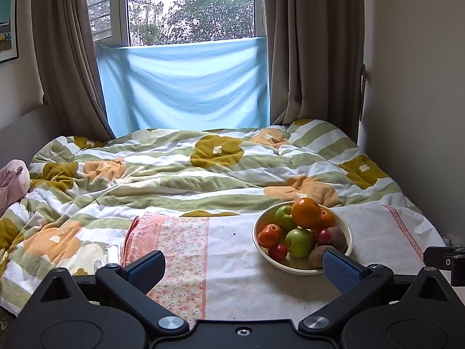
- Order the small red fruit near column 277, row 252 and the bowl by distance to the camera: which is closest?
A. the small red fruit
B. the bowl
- A
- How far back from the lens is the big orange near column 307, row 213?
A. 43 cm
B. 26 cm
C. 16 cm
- A
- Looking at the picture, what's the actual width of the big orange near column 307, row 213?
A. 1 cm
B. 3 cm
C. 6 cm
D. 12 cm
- C
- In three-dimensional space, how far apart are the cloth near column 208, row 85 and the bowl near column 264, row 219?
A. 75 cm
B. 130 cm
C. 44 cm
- B
